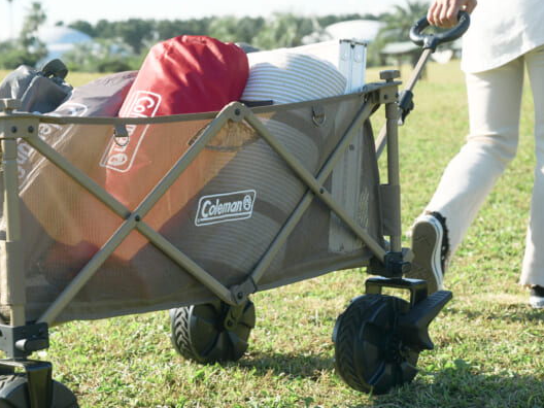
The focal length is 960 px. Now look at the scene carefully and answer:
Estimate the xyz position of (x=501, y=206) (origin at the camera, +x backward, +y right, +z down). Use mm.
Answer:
(-8477, 1999, 25)

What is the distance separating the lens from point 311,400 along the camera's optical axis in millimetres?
3715

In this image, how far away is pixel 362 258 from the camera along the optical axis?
3859 millimetres

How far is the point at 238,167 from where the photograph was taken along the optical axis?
10.7 ft

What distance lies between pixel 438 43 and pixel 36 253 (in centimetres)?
213

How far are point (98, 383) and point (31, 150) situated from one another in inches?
57.9

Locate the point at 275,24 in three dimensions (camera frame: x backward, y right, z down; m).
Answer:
(-71.68, 0.25, -13.25)

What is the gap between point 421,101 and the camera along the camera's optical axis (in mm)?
21196

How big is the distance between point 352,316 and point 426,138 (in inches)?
409

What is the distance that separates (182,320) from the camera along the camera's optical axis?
13.5 ft

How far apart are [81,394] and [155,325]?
1033 mm

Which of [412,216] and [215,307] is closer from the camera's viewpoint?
[215,307]

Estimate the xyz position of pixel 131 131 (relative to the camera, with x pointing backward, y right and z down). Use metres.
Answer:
(-2.95, -0.43, -0.22)

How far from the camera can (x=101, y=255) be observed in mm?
2874

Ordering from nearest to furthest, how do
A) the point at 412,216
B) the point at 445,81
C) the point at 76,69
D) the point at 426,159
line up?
the point at 412,216 → the point at 426,159 → the point at 445,81 → the point at 76,69

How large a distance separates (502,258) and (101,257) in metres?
4.17

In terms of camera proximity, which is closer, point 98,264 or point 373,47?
point 98,264

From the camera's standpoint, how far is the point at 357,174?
3.79m

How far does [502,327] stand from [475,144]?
91 cm

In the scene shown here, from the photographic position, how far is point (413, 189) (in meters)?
9.44

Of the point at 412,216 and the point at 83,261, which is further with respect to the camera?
the point at 412,216

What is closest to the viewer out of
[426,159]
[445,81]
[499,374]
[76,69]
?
[499,374]

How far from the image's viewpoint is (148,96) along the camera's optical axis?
318 centimetres
